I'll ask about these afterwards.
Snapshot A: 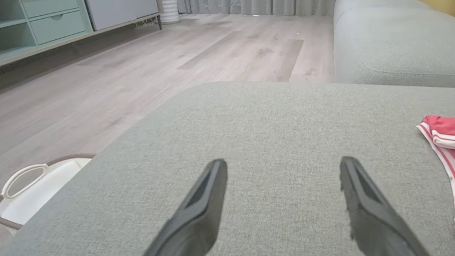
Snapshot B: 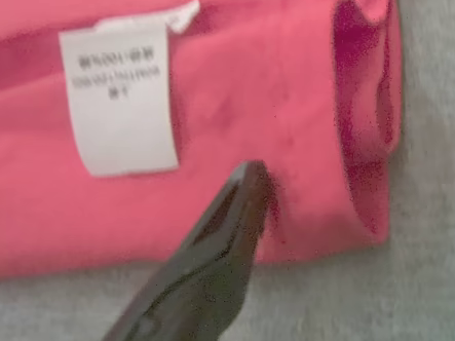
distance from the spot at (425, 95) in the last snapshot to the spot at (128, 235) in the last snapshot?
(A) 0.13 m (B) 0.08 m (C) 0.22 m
(B) 0.08 m
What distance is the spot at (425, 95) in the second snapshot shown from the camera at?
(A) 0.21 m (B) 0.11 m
(B) 0.11 m
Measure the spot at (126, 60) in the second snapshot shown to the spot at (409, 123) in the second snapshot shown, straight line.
0.07 m
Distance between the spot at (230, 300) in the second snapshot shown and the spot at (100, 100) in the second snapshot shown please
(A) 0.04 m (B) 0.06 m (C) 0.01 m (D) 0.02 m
(B) 0.06 m
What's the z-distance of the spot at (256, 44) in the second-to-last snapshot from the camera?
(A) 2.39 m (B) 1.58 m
(A) 2.39 m
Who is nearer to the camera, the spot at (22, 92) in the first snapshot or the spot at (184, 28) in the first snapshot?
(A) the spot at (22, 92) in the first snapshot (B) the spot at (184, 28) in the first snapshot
(A) the spot at (22, 92) in the first snapshot
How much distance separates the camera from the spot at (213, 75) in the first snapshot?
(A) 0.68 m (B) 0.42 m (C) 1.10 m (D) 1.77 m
(D) 1.77 m
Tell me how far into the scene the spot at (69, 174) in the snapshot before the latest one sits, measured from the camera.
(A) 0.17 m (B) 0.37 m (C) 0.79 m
(C) 0.79 m
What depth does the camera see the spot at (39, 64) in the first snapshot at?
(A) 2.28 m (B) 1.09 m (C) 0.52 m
(A) 2.28 m
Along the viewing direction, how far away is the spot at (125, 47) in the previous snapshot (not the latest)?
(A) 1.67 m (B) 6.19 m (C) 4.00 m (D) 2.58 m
(D) 2.58 m
